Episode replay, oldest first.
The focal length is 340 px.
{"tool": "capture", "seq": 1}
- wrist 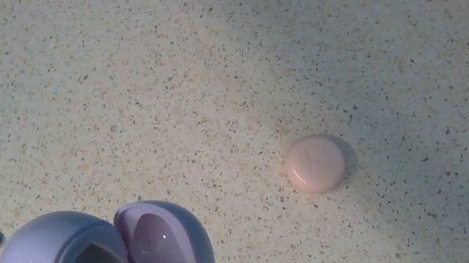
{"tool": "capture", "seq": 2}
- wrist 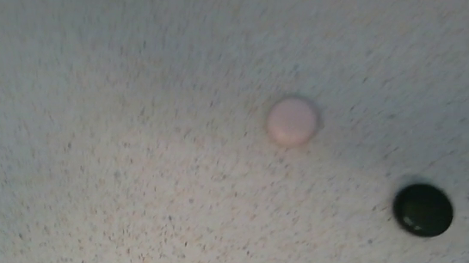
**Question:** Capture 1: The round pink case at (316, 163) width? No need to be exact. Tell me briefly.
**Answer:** I'd put it at 0.05 m.

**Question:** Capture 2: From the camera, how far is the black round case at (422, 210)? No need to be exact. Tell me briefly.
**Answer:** The black round case at (422, 210) sits about 0.30 m away.

